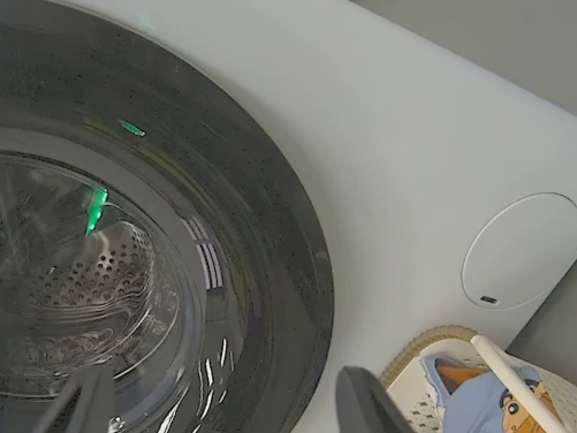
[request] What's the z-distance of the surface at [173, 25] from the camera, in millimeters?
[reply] 350 millimeters
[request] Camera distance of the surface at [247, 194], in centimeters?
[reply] 36.9 centimeters
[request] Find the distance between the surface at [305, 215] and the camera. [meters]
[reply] 0.381 meters
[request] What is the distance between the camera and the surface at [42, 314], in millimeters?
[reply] 459 millimeters
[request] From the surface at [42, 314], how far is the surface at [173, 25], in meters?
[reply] 0.263 meters
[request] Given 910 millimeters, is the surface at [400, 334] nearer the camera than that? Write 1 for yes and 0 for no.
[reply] 1
